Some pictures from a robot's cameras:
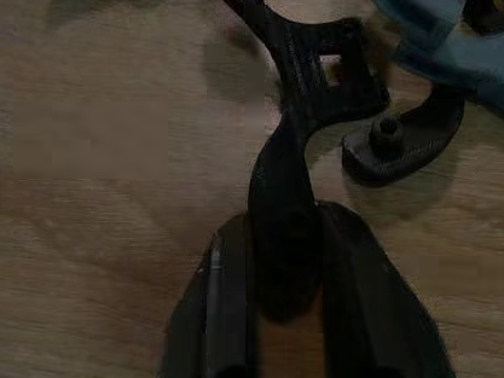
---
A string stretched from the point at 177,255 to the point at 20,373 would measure 4.0 cm.
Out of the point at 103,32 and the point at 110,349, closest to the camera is the point at 110,349.
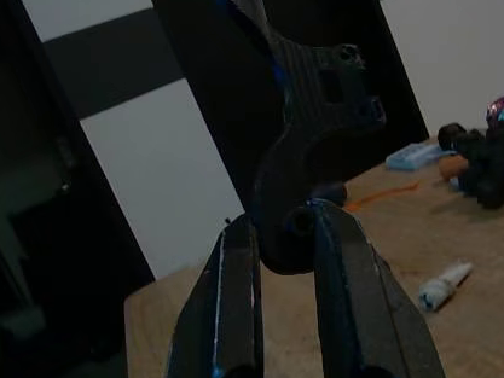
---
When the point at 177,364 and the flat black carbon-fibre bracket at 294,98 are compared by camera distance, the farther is the flat black carbon-fibre bracket at 294,98.
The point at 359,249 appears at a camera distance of 8.7 cm.
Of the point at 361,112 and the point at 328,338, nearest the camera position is the point at 328,338.
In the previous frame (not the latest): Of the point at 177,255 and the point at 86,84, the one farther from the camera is the point at 86,84.
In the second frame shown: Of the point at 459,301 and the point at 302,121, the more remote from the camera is the point at 459,301.
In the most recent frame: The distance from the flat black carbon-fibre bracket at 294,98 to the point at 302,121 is 0.7 cm.
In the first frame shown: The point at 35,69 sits 13.9 cm from the camera.
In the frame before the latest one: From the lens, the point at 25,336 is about 10.6 cm away.
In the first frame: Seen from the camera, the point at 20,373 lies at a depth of 10.3 cm.
